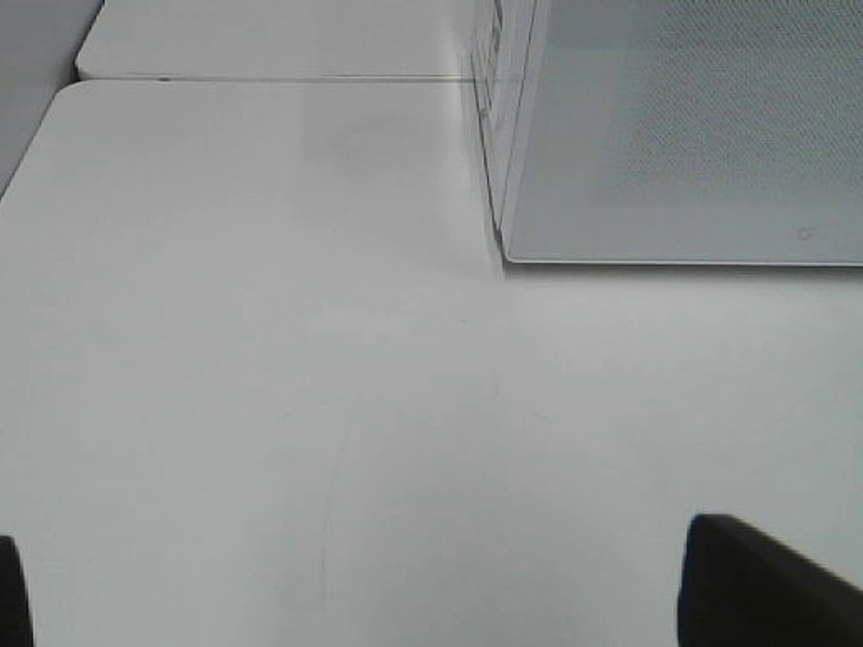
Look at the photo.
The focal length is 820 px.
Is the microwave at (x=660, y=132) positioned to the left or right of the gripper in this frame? right
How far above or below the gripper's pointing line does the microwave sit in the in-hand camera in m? up by 0.030 m
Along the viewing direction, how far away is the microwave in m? 0.454 m
